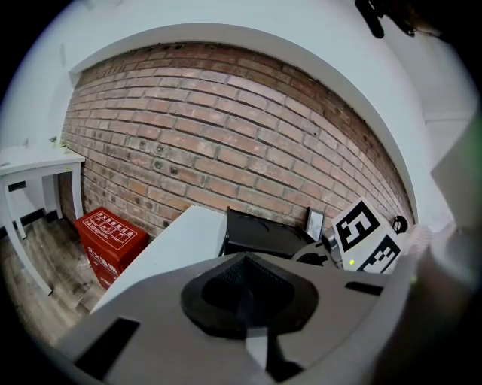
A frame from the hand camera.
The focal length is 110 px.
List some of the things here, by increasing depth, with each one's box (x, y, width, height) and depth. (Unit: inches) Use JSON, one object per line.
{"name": "white side table", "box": [91, 205, 136, 108], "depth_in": 10.5}
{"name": "small framed picture", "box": [306, 208, 19, 33], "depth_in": 17.6}

